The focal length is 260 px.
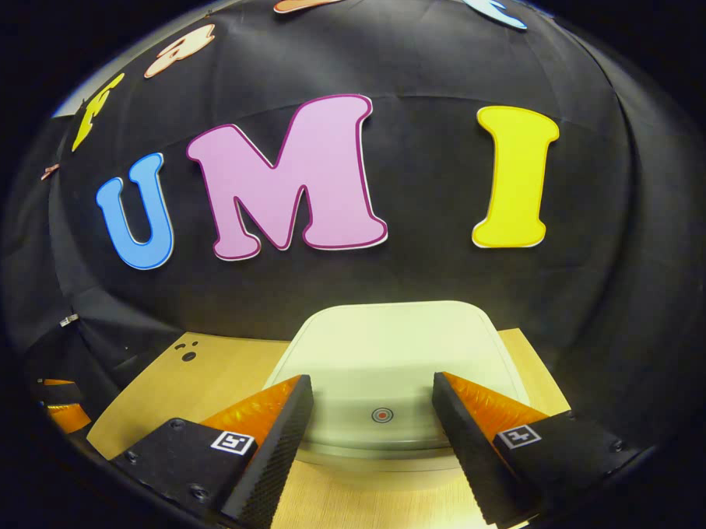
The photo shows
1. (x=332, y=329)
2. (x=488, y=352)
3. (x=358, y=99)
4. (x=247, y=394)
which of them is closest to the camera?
(x=488, y=352)

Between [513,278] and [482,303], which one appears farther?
[482,303]

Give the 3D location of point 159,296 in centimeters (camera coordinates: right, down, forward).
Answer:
(-59.0, 10.1, 58.2)

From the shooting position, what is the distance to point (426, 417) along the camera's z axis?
0.123m

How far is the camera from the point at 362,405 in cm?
14.1

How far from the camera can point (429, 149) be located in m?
0.331

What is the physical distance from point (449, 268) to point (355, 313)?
0.249 metres

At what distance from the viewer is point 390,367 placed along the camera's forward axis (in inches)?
6.89

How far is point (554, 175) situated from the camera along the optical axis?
305mm

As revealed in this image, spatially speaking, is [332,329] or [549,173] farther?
[549,173]

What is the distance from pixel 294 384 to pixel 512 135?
0.457m

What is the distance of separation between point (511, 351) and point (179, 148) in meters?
0.881

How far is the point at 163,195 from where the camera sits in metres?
0.402

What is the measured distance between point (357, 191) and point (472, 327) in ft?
0.922

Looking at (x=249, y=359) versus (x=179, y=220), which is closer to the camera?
(x=179, y=220)

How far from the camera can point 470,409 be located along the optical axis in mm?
89

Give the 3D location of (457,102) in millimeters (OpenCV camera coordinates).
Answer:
(155, -290, 282)

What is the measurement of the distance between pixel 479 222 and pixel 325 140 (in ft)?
0.961

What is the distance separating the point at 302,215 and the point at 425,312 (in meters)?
0.272

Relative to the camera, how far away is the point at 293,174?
0.372m

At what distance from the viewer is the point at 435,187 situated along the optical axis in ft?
1.185

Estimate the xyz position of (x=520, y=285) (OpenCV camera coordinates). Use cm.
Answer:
(35.4, 4.8, 44.2)

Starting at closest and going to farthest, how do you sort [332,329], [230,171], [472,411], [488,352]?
[472,411], [488,352], [332,329], [230,171]
